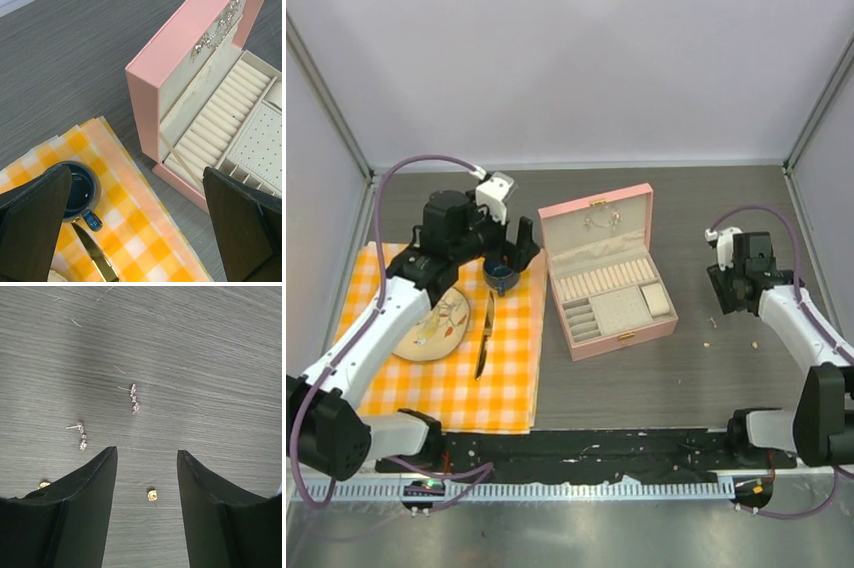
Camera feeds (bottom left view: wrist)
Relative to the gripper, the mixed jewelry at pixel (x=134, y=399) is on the left.
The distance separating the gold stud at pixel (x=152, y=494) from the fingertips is eleven centimetres.
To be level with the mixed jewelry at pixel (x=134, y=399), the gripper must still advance seven centimetres.
